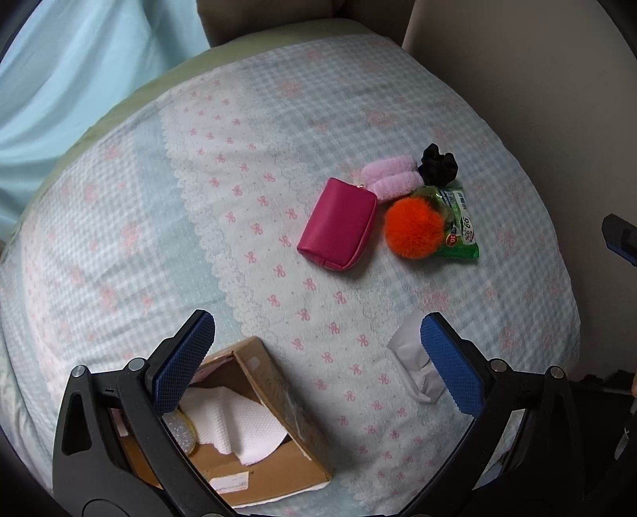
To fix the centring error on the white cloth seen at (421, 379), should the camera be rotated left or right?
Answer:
Right
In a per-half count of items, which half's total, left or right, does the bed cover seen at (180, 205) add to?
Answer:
Left
